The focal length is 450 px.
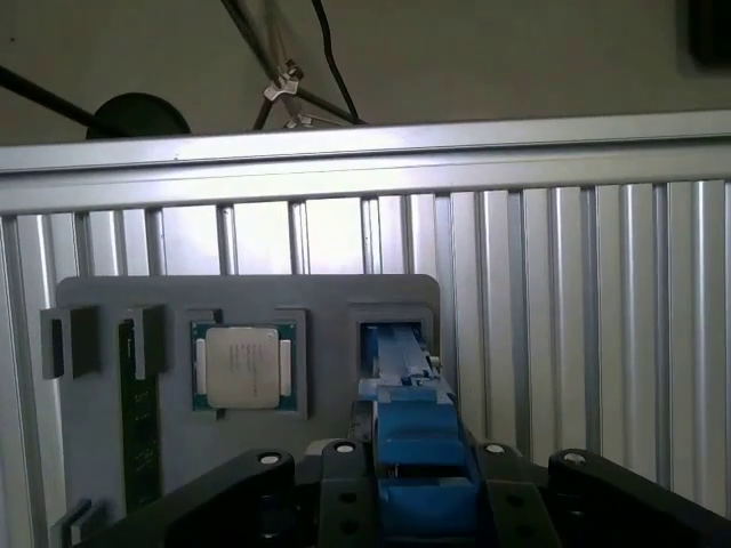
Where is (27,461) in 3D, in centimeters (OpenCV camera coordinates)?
(-18.6, 10.0, 24.7)

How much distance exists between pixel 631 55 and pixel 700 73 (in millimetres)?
167

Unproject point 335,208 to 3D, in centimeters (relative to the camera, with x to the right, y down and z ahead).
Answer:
(-1.6, -3.9, 24.7)

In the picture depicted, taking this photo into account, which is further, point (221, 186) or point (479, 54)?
point (479, 54)

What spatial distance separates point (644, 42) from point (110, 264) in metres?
1.24

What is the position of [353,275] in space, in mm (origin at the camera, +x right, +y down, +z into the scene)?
(-6, -2, 242)

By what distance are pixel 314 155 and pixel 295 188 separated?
21 mm

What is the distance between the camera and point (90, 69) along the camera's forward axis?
101.9cm

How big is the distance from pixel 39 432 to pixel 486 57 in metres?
1.08

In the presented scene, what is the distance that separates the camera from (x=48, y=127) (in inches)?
40.33

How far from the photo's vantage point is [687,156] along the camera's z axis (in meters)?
0.25

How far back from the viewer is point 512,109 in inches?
40.59

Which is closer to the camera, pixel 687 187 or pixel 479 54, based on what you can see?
pixel 687 187

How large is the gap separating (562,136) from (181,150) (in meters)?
0.21

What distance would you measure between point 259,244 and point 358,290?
59mm

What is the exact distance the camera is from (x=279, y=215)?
24.7 centimetres

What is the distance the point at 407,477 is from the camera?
0.342 ft

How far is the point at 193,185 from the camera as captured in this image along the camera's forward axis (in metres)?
0.24

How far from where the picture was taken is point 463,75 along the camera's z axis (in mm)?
1028

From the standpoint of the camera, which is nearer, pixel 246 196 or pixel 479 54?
pixel 246 196

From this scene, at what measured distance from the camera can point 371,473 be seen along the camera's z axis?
0.10 meters
